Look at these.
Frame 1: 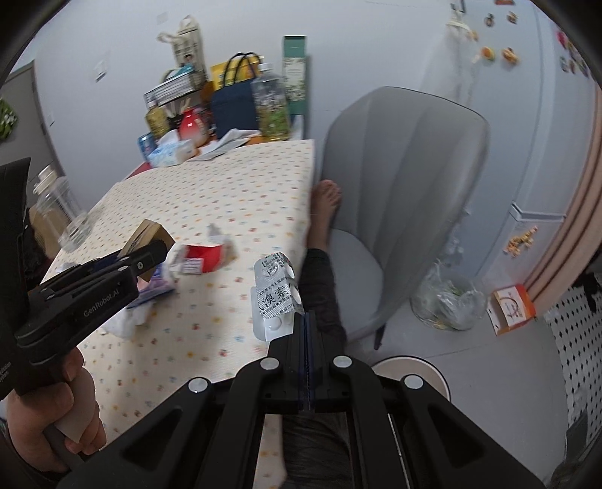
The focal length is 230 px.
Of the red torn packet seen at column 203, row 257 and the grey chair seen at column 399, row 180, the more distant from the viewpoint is the grey chair.
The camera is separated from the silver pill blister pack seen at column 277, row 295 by 121mm.
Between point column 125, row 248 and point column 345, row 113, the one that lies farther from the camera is point column 345, row 113.
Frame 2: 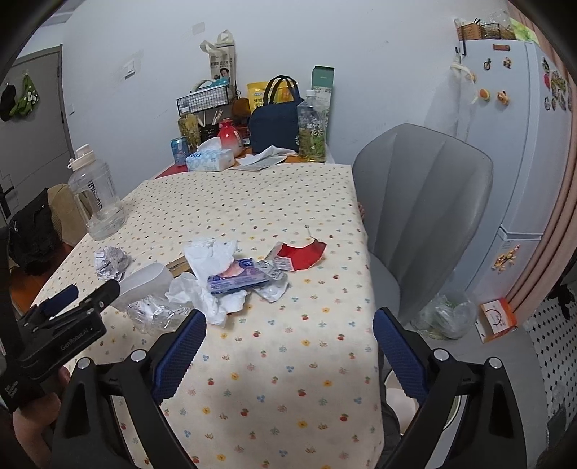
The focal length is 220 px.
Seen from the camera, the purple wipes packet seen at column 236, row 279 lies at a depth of 244mm.
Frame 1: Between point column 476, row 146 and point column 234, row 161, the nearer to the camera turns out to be point column 476, row 146.
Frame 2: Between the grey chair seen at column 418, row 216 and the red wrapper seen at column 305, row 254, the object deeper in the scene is the grey chair.
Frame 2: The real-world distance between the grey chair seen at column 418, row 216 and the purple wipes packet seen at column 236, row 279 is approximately 542mm.
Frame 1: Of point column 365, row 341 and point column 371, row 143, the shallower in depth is point column 371, row 143.
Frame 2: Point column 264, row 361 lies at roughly 202mm from the camera.
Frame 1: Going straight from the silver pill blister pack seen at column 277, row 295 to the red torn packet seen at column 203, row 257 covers 207mm.
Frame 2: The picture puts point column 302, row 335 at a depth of 224mm.
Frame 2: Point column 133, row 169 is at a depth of 1114mm.
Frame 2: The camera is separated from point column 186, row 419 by 147mm.
